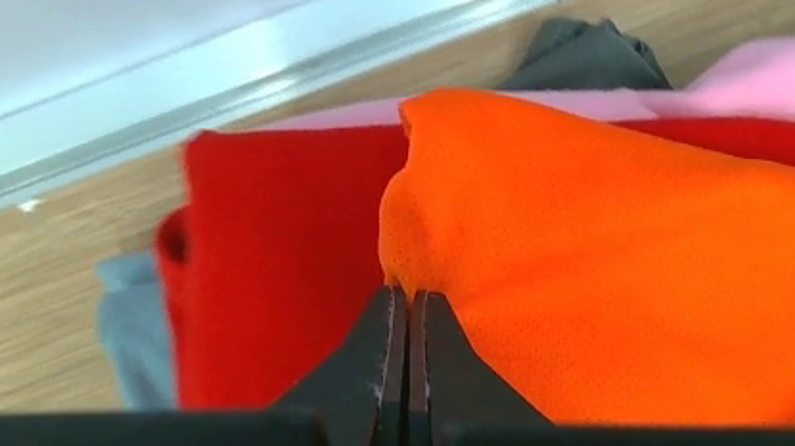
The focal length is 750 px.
To be in line with the orange cloth at 638,278, the fingertips should slide 4.7 cm to the right.
Counting only the direction the gripper points, the orange cloth at 638,278 is ahead of the jaw tips by 0.7 cm.
